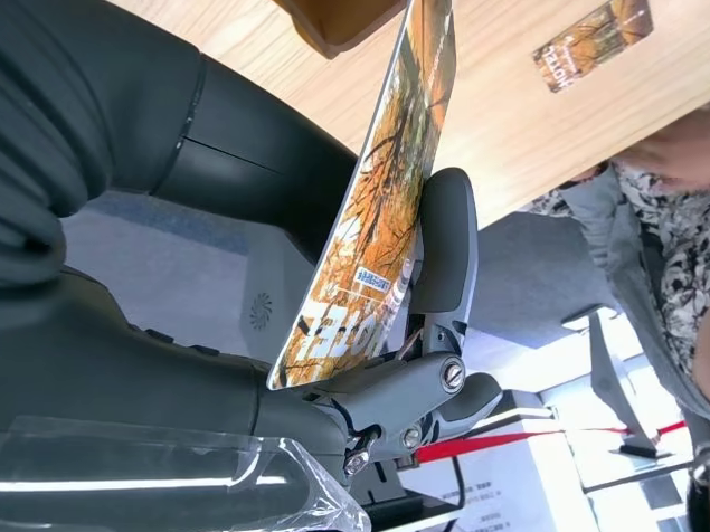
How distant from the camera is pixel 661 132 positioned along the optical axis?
18.75 inches

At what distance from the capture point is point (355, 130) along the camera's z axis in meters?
0.408

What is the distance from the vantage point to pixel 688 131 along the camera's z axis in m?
0.463

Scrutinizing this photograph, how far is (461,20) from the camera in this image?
0.337m

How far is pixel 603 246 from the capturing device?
32.75 inches

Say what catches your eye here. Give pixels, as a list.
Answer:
- card (374, 211)

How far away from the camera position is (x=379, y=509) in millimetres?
945

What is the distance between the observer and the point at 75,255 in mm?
1761
